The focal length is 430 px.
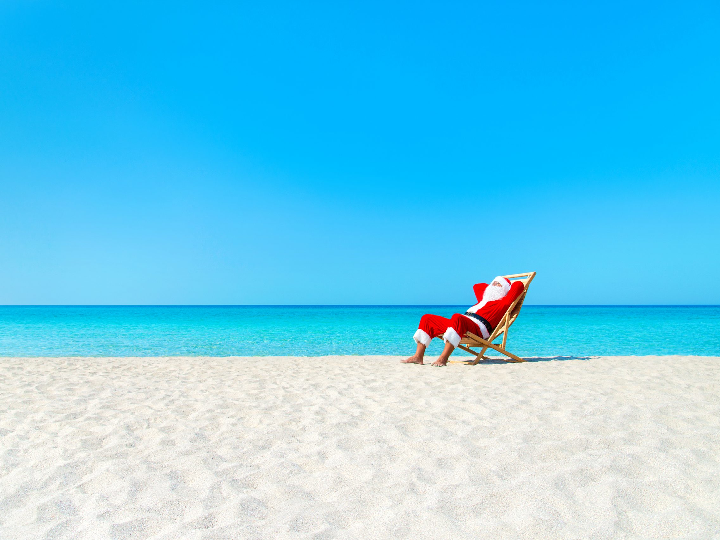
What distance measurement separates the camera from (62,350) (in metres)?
11.5

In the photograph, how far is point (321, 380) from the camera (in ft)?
18.2

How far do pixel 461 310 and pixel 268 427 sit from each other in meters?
69.7

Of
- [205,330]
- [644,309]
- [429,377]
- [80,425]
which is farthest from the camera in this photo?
[644,309]

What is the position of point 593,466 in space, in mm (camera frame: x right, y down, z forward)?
(1345, 1141, 2539)

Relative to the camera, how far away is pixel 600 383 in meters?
5.22

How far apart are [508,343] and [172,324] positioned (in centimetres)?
1953

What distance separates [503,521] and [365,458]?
98cm

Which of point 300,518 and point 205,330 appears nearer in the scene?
point 300,518

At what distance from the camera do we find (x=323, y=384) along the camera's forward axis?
206 inches

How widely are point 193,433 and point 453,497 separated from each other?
2.03 metres

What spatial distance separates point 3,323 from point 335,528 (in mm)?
30501

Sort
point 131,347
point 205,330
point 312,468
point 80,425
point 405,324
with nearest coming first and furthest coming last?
point 312,468, point 80,425, point 131,347, point 205,330, point 405,324

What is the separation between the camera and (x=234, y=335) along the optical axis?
1709cm

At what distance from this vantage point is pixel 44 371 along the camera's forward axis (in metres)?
6.23

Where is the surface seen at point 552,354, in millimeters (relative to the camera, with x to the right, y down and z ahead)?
(4534, 2013, 10345)

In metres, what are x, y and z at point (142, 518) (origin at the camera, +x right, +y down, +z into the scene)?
(-1.00, 1.15, 1.95)

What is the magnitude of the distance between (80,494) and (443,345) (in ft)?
36.5

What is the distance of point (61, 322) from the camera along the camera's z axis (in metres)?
26.3

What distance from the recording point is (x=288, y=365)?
7.23 meters

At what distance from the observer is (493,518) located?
6.47ft

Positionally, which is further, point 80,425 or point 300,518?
point 80,425

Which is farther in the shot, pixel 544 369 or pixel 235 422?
pixel 544 369
